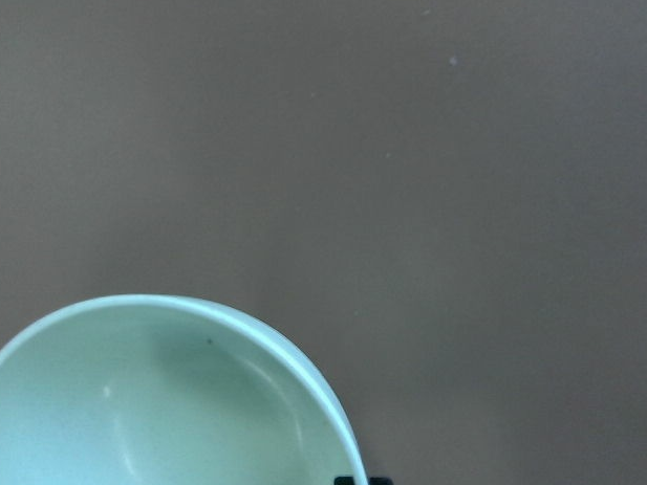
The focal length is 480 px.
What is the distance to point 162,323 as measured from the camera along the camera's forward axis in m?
0.182

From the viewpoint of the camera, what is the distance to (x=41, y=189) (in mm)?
272

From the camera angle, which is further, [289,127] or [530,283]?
[289,127]

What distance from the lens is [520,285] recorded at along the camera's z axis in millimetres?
183

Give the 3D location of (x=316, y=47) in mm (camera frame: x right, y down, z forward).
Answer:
(-3, -83, 205)

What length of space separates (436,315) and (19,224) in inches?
9.52

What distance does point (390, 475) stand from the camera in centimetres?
20.9

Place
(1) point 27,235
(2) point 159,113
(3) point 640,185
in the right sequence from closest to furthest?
1. (3) point 640,185
2. (2) point 159,113
3. (1) point 27,235

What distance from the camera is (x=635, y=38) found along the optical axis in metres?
0.163

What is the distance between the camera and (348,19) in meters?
0.199

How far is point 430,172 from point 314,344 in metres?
0.090

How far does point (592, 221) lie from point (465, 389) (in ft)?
0.262

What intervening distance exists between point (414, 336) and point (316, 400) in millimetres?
48

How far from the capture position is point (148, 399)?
186 mm

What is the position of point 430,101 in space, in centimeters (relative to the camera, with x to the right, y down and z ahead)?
(4.2, -5.5, 19.0)

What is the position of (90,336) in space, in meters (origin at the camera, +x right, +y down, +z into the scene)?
(-0.085, 0.034, 0.176)

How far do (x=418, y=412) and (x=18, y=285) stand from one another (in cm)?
24.0

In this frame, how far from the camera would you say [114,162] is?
0.823 ft

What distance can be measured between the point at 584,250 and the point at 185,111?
18.3 centimetres

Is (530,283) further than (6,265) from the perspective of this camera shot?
No

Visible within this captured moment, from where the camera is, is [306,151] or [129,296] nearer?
[129,296]

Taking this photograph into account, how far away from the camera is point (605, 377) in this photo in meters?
0.175

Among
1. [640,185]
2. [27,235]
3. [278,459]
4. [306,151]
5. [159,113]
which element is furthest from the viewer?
[27,235]
